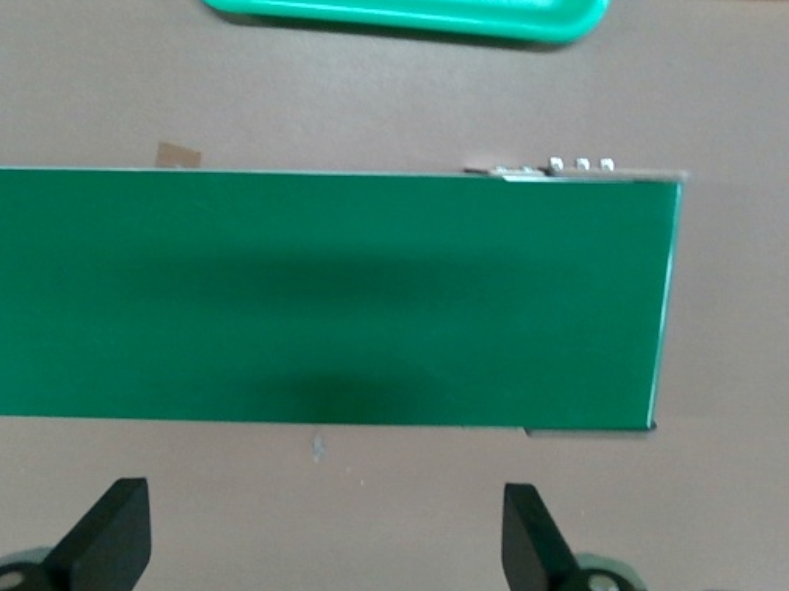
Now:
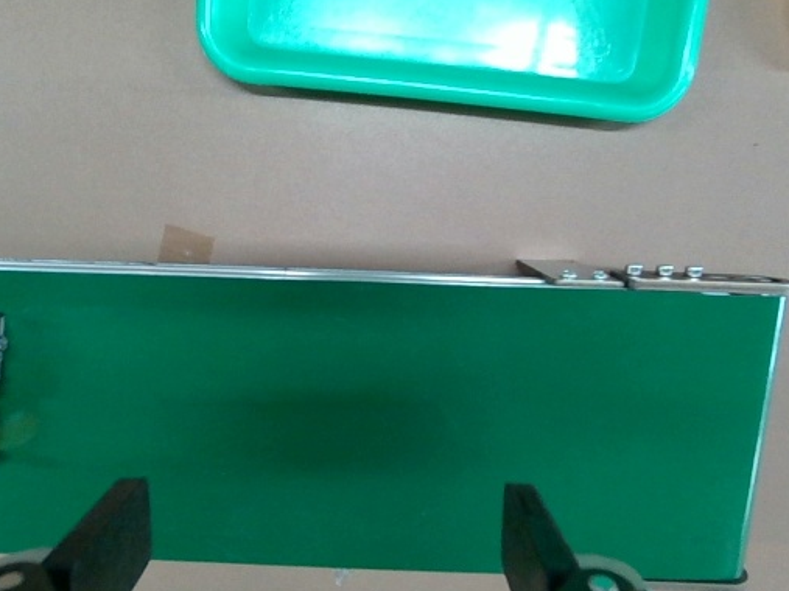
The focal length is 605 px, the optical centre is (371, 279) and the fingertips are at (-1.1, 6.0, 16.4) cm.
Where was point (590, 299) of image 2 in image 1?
[518, 187]
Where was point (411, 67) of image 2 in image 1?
out of view
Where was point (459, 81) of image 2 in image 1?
[411, 8]
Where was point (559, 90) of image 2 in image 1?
[497, 15]
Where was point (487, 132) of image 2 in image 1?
[436, 55]
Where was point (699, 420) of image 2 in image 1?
[613, 291]
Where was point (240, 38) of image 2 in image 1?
out of view
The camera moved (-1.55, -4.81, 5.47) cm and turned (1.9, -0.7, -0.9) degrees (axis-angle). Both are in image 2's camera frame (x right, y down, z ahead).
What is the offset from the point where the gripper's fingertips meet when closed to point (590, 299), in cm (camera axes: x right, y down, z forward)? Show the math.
Match in image 1: (518, 187)
Lens distortion: small
Without the rotation = (518, 187) rotated by (-1.9, 0.7, 0.9) degrees = (526, 210)
Parallax in y = 210 - 299 = -89 px
Pixels from centre = 210 - 279 = -69 px
Depth = (focal length * move down - pixels from centre * move ahead) / parallax = (605 * (-4.81) - (-69) * 5.47) / (-89) = (-2910.05 - (-377.43)) / (-89) = -2532.62 / (-89) = 28.5 cm
Right of the camera = (x - centre x) * depth / focal length = (590 - 371) * 28.5 / 605 = 10.3 cm
Down from the camera = (y - centre y) * depth / focal length = (299 - 279) * 28.5 / 605 = 0.9 cm
From the fingertips = (right, down, depth) - fingertips = (10.3, 0.9, 28.5) - (-1.1, 6.0, 16.4) = (11.4, -5.1, 12.1) cm
Between the fingers? no
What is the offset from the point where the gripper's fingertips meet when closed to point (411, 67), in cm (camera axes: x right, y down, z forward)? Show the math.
Match in image 1: out of view, so can't triangulate
Estimated depth ≈ 31.8 cm
Right of the camera = (x - centre x) * depth / focal length = (411 - 371) * 31.8 / 605 = 2.1 cm
Down from the camera = (y - centre y) * depth / focal length = (67 - 279) * 31.8 / 605 = -11.1 cm
From the fingertips = (right, down, depth) - fingertips = (2.1, -11.1, 31.8) - (-1.1, 6.0, 16.4) = (3.2, -17.1, 15.4) cm
Between the fingers? no
